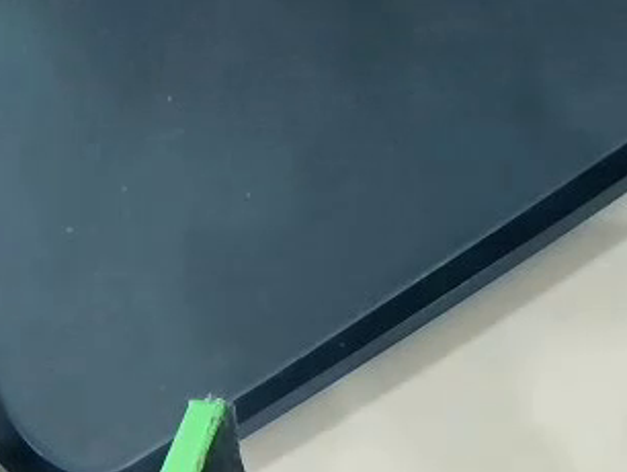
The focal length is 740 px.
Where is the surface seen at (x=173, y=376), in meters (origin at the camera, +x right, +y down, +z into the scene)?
(-0.053, 0.052, 0.273)

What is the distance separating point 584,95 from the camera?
0.240 meters

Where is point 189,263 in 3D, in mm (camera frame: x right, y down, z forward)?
(-46, 10, 275)

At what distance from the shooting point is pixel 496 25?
0.251m

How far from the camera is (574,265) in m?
0.240

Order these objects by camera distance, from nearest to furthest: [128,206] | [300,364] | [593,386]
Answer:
[593,386] → [300,364] → [128,206]

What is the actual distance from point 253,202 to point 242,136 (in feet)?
0.082

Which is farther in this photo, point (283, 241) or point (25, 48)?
point (25, 48)

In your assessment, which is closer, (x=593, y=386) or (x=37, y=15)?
(x=593, y=386)

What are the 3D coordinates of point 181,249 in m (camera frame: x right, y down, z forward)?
(-0.050, 0.005, 0.276)

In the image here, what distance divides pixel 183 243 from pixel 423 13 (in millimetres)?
122

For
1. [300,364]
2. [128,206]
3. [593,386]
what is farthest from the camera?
[128,206]

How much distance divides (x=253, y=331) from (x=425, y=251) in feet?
0.223

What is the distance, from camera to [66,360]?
11.27 inches

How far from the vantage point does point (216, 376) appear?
26.8 centimetres

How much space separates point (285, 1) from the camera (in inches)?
10.78

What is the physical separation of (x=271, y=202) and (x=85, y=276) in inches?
3.27

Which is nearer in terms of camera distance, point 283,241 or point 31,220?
point 283,241

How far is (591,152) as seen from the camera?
0.782ft

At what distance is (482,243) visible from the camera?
0.805 ft

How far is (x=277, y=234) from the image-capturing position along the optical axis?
26.6 cm

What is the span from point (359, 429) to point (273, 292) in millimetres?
57

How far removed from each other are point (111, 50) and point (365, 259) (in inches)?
5.40
